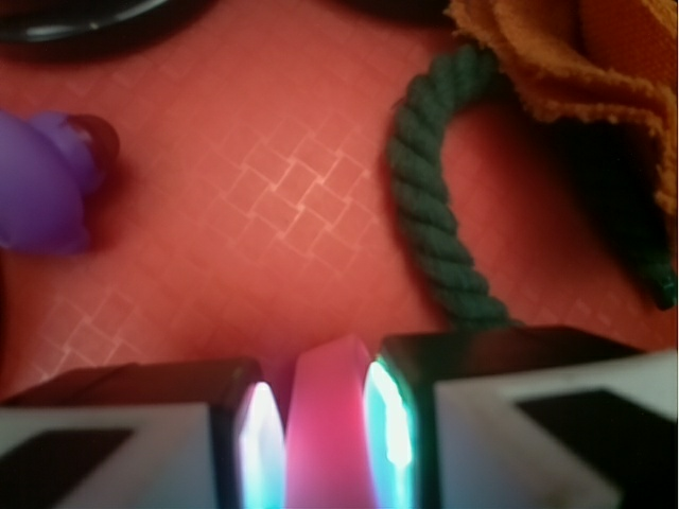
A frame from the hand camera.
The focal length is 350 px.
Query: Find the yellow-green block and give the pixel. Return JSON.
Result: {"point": null}
